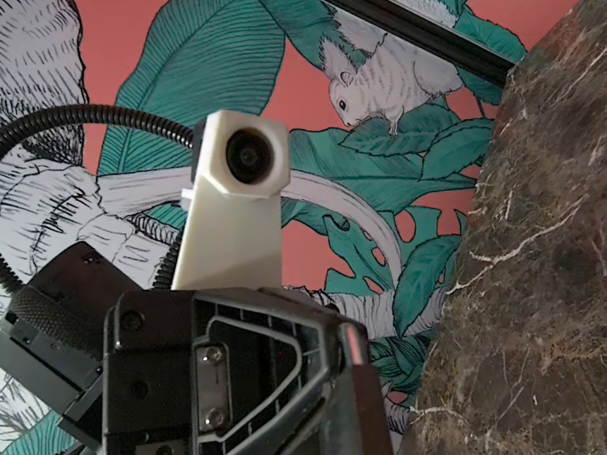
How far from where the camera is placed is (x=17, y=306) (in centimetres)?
24.5

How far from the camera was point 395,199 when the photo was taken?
2.435 feet

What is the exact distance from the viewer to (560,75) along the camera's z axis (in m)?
0.543

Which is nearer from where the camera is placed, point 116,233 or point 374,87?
point 116,233

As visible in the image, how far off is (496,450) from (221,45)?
641mm

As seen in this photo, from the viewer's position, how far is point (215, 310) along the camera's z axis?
0.178 m

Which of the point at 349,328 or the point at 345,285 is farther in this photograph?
the point at 345,285

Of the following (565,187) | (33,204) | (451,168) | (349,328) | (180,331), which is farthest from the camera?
(451,168)

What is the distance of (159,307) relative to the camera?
0.185 metres

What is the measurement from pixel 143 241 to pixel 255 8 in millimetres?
373

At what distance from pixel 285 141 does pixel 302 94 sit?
56.3 centimetres

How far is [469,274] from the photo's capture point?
1.978 ft

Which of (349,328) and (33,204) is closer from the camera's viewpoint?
(349,328)

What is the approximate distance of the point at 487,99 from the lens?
0.788 m

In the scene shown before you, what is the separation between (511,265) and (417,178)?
28.3cm

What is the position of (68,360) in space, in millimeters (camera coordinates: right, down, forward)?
(-115, 64, 250)

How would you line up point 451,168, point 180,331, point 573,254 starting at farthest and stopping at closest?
point 451,168 → point 573,254 → point 180,331

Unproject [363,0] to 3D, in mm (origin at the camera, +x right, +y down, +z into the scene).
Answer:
(100, -330, 775)

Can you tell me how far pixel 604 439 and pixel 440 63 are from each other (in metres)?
0.641

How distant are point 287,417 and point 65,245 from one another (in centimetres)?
62.9

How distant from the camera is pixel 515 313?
44.9cm

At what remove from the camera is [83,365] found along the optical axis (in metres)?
0.249

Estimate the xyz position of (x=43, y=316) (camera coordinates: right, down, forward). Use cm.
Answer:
(-12.3, 4.2, 24.6)
